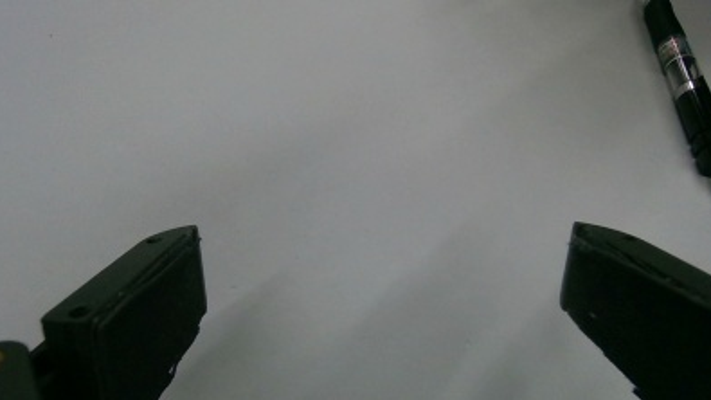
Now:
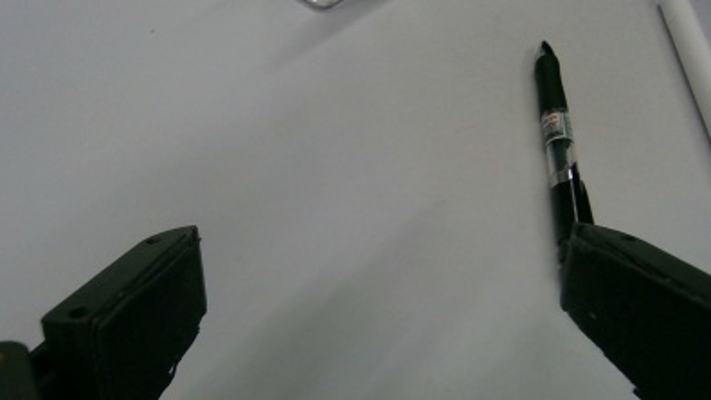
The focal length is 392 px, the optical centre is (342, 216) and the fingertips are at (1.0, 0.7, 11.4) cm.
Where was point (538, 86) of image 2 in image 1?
[649, 26]
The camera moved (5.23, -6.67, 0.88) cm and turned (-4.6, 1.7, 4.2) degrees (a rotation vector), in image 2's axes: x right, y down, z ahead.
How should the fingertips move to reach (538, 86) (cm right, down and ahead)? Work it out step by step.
In image 1: (649, 26)
Lens distortion: small
Without the rotation = (649, 26) rotated by (4.6, -1.7, -4.2) degrees = (628, -32)
Shift in y = -32 − 86 = -118 px
Pixels from centre = -32 − 216 = -248 px
Depth = (focal length × move down − pixels from centre × move ahead) / shift = (392 × (-6.67) − (-248) × 0.88) / (-118) = (-2614.64 − (-218.24)) / (-118) = -2396.4 / (-118) = 20.3 cm
Right of the camera ≈ 10.3 cm
Down from the camera ≈ -6.8 cm
Offset = (right, down, depth) − fingertips = (10.3, -6.8, 20.3) − (1.0, 0.7, 11.4) = (9.3, -7.5, 8.9) cm
If I closed now, would that point be between the fingertips? no
